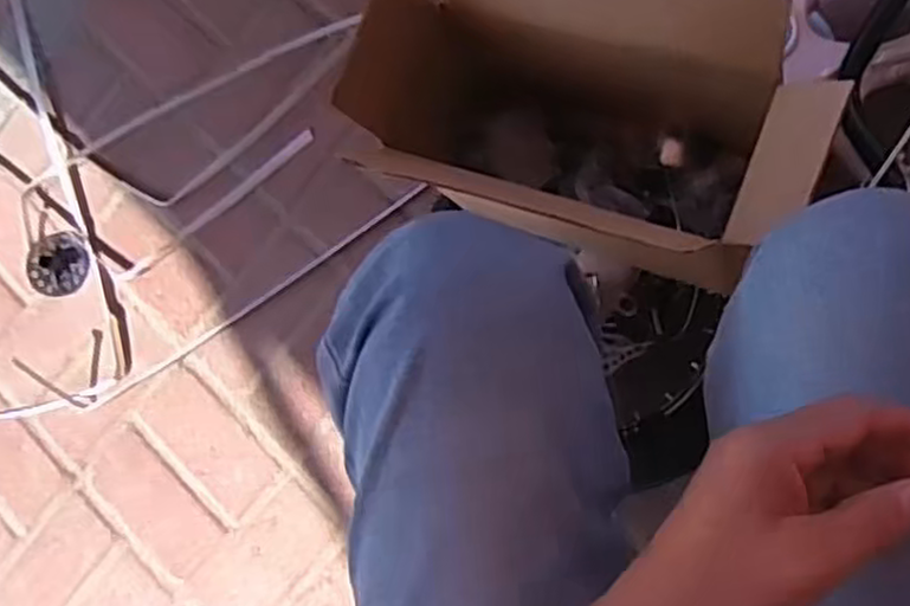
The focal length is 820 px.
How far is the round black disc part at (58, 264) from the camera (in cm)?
99.3
